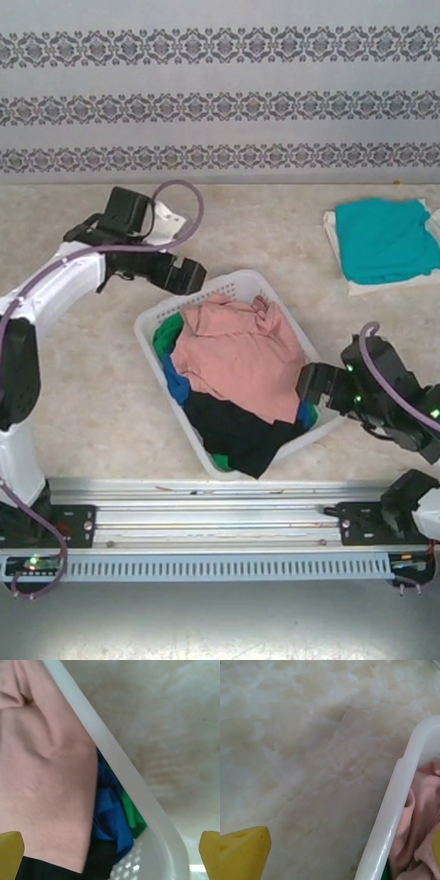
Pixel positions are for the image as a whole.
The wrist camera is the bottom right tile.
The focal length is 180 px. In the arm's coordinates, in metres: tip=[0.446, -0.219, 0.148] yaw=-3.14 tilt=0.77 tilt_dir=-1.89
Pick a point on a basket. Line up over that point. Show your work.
Basket: pixel (390, 811)
Going straight down, the gripper lands at: (319, 827)
Error right in the picture ≈ 0.037 m
Error up in the picture ≈ 0.015 m
Picture right, in the arm's axes = (cos(yaw), sin(yaw)) = (cos(-3.14), sin(-3.14)) = (-1.000, -0.002)
Picture up, in the arm's axes = (-sin(yaw), cos(yaw)) = (0.002, -1.000)
Move = error right * picture right + error up * picture up = 0.037 * (-1.000, -0.002) + 0.015 * (0.002, -1.000) = (-0.037, -0.015) m
Goal = tip + move = (0.446, -0.219) + (-0.037, -0.015) = (0.409, -0.234) m
Length of the move = sqrt((-0.037)^2 + (-0.015)^2) = 0.040 m
Lined up before the move (within 0.02 m)? 0.040 >= 0.02, so no
